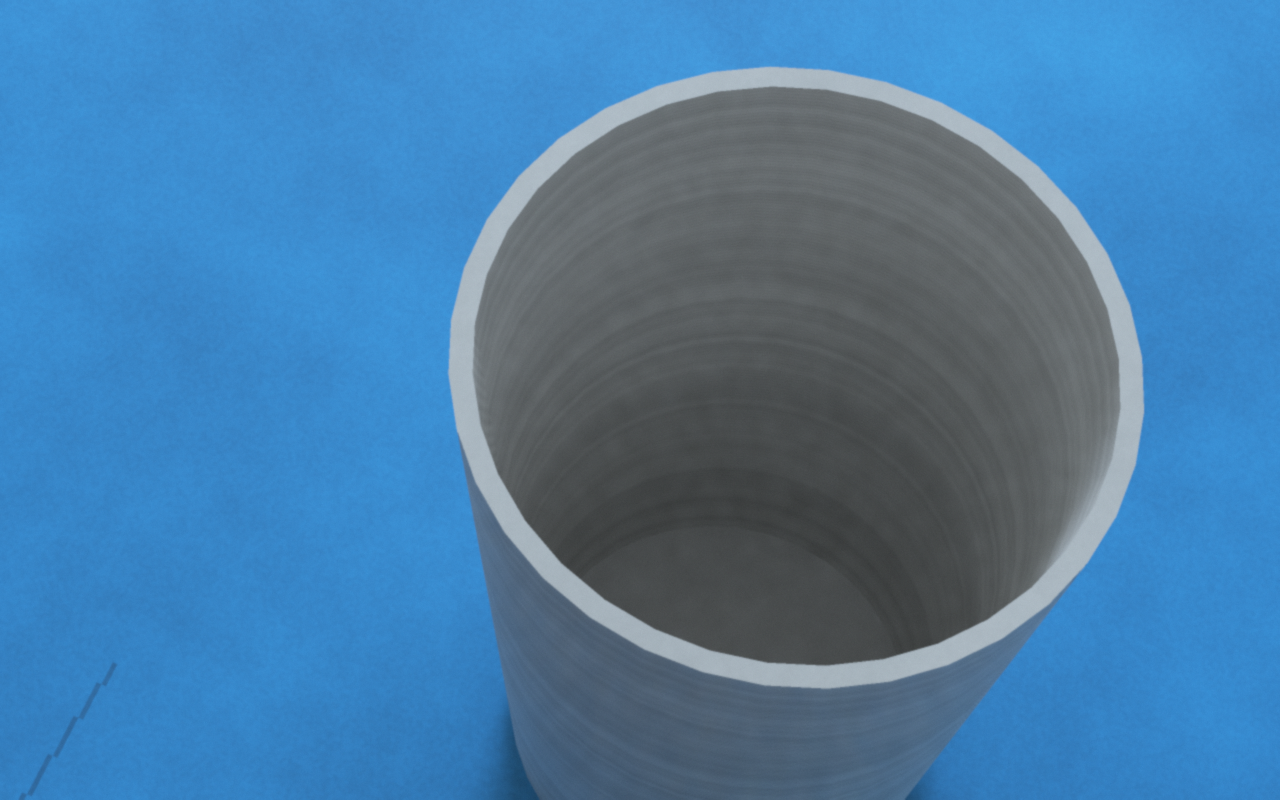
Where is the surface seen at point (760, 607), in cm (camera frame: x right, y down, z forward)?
(1.8, 3.1, 62.2)

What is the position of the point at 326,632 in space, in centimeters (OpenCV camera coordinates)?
(-4.7, 3.5, 61.9)

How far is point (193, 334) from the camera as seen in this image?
0.640 metres

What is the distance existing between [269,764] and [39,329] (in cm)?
8.1

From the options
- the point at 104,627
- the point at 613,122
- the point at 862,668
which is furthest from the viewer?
the point at 104,627

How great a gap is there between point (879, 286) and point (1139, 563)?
3.46 inches

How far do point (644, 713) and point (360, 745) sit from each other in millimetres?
96

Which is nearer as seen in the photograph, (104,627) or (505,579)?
(505,579)

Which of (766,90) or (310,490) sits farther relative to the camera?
(310,490)

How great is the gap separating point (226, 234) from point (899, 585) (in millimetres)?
122

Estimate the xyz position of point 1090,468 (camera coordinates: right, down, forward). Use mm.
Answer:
(58, 9, 529)

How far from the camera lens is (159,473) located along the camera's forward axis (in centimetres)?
62.9

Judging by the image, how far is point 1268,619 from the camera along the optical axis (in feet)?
2.073

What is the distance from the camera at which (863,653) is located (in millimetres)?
620

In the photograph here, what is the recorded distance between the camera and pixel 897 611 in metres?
0.616

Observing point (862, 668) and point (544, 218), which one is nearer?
point (862, 668)

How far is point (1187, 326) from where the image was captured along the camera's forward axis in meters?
0.654

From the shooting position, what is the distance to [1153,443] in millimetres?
644

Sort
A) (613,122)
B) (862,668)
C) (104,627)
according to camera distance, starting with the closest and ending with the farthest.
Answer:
(862,668) < (613,122) < (104,627)

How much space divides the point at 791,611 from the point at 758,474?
0.023m

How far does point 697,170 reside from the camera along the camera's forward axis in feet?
1.807

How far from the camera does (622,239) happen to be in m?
0.556

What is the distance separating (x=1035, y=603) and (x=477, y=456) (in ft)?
0.233
